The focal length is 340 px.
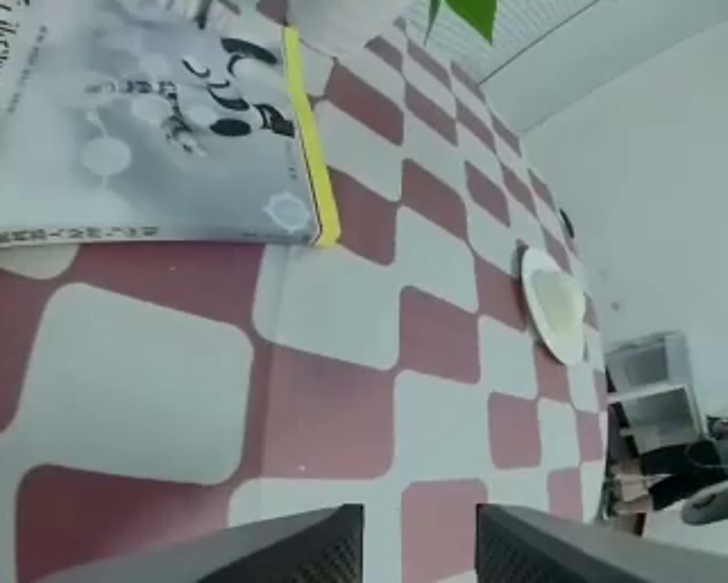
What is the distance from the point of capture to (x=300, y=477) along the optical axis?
14.9 cm

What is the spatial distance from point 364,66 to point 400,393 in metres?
0.322

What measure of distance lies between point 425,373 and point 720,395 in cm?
300.4

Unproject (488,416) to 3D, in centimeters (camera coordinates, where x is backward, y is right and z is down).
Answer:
(-24.0, 9.5, 9.6)

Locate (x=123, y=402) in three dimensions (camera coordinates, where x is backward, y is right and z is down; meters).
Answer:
(-0.121, -0.097, 0.040)

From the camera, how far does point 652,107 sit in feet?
4.886

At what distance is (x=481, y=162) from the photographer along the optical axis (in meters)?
0.408

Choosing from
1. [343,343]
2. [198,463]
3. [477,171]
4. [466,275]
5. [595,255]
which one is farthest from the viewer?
[595,255]

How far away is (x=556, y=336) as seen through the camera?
0.334 metres

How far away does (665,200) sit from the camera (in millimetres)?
1618

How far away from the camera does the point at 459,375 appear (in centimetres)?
23.9

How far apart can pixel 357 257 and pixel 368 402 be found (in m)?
0.093

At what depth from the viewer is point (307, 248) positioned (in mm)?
205

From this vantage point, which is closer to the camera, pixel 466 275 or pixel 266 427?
pixel 266 427

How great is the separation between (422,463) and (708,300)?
260.7cm

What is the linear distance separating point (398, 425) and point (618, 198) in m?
2.385

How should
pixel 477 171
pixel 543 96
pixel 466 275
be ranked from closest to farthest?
1. pixel 466 275
2. pixel 477 171
3. pixel 543 96

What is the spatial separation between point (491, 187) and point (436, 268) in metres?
0.193

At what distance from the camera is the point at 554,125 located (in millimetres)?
1922

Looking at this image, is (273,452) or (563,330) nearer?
(273,452)

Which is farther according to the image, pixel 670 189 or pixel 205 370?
pixel 670 189

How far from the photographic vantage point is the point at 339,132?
265 millimetres

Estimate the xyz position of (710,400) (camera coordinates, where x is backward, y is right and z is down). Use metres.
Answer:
(-1.672, 2.586, 0.742)
